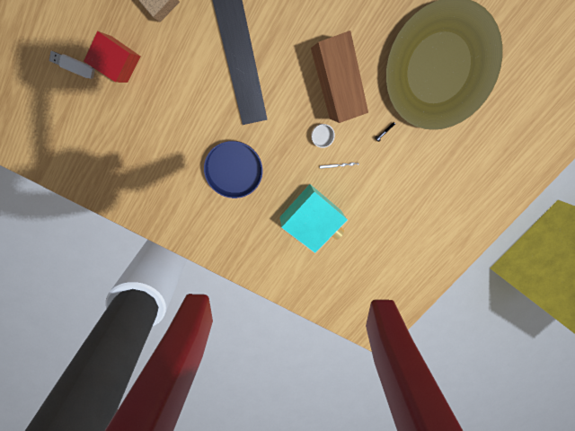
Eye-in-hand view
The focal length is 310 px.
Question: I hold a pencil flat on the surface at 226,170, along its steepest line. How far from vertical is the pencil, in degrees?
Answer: ~90°

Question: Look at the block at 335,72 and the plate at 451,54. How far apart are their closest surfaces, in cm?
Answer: ~4.1 centimeters

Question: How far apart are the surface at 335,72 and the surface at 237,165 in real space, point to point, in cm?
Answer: ~17.4 centimeters

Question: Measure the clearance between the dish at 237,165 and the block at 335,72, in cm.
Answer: ~10.8 centimeters

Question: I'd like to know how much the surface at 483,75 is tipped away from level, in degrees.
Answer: ~20°

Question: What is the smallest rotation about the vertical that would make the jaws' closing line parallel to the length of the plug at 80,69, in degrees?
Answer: ~23°

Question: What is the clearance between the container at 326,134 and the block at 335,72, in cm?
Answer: ~0.8 centimeters

